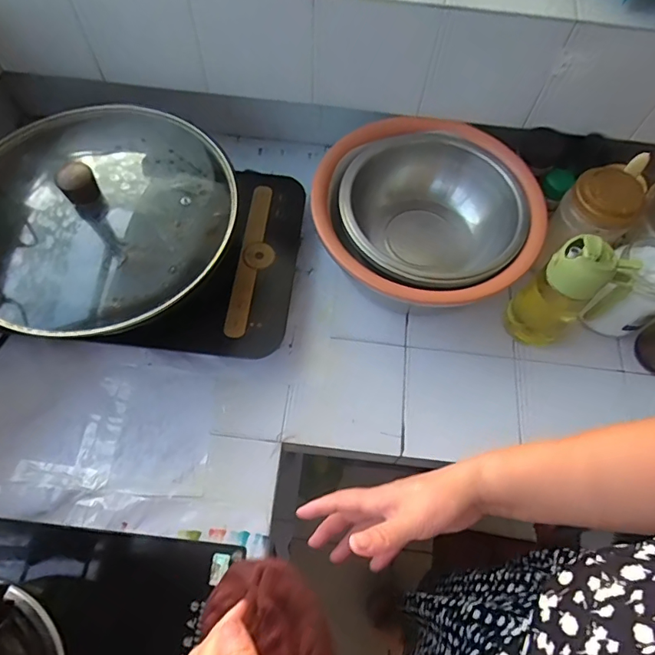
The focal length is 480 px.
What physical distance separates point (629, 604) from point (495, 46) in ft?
1.816

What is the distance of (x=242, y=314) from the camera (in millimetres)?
619

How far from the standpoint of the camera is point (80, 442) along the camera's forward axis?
0.583 meters

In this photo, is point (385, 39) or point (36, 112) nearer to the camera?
point (385, 39)

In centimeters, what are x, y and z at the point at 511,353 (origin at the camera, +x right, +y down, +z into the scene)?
(25.4, 3.6, 65.9)

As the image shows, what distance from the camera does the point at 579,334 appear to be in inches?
25.51

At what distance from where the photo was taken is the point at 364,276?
566 millimetres

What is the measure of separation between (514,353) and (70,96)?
775mm

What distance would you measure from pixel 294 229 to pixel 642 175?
0.494 metres

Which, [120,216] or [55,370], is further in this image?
[120,216]

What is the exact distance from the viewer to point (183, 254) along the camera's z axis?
654mm

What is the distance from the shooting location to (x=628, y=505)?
35.7 centimetres

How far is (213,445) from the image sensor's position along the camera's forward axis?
0.592 meters

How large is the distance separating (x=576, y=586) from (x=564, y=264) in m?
0.357

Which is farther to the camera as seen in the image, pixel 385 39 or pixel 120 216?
pixel 120 216

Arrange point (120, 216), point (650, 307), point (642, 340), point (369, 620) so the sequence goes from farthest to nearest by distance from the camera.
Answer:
point (369, 620)
point (120, 216)
point (642, 340)
point (650, 307)

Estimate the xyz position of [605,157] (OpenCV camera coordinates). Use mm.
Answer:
(399, -244, 688)

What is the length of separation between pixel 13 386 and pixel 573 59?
808 mm

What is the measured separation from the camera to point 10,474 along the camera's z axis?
55.4 centimetres

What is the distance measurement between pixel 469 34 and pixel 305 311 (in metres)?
0.385

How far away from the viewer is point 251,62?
646 millimetres

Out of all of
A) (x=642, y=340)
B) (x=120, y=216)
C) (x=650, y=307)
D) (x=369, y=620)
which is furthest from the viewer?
(x=369, y=620)

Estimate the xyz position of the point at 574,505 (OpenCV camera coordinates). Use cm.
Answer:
(19.2, 13.9, 37.4)
